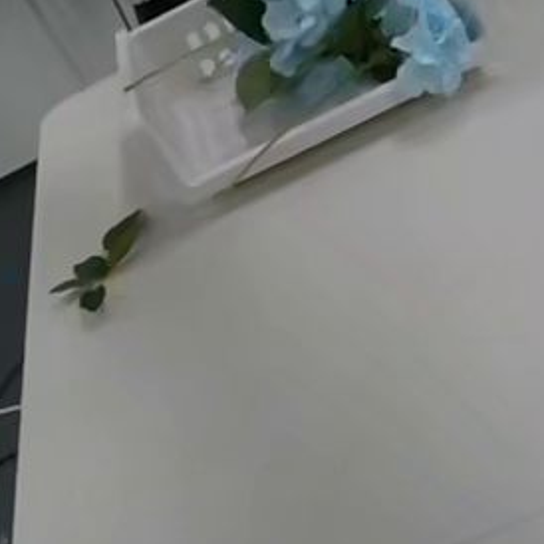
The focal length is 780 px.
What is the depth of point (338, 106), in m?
0.831
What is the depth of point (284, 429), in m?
0.562
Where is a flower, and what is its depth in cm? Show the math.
Position in the image: (437, 50)
Edge pixels: (392, 47), (464, 25)
Span in the image = √((464 - 392)² + (47 - 25)²) = 75 px
Physical span ≈ 6.8 cm
Distance = focal length · physical span / span in the image = 780 · 6.8 / 75 = 70.7 cm
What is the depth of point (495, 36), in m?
0.818
